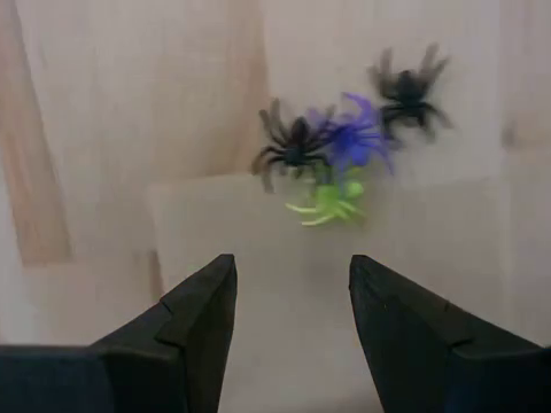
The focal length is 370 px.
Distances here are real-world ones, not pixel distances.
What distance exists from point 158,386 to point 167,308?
2.7 centimetres

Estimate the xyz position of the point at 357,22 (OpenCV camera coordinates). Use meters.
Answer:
(0.029, -0.065, 0.133)

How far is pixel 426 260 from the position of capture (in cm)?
14.8

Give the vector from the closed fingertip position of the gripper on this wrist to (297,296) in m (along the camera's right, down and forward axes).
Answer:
(0.002, 0.014, 0.029)

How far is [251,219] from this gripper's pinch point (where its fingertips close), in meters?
0.031

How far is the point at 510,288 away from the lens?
6.17 inches

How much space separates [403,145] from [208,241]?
80 millimetres

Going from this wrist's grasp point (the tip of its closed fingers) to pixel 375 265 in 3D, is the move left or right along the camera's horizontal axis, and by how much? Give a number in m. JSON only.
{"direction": "right", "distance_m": 0.020}

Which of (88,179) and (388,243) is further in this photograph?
(388,243)

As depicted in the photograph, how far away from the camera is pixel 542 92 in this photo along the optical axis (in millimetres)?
150

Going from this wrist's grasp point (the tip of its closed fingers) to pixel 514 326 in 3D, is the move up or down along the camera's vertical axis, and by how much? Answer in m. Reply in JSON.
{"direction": "down", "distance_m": 0.031}

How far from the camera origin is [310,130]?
133 mm

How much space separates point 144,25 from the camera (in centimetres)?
12.0

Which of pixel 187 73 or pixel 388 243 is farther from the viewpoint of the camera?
pixel 388 243

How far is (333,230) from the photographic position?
13.9 centimetres

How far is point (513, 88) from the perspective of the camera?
148 mm

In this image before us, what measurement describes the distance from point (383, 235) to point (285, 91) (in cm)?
6.5

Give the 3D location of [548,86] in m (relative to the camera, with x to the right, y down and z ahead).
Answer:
(0.108, -0.048, 0.151)

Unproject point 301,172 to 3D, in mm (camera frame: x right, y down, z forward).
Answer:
(9, -12, 134)

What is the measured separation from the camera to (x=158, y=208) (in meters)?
0.126

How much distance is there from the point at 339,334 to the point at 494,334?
8.6 cm

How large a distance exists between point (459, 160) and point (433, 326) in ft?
0.327

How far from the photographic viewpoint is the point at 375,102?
0.450ft

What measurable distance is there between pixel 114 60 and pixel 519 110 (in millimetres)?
152

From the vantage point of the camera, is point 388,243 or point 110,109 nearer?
point 110,109
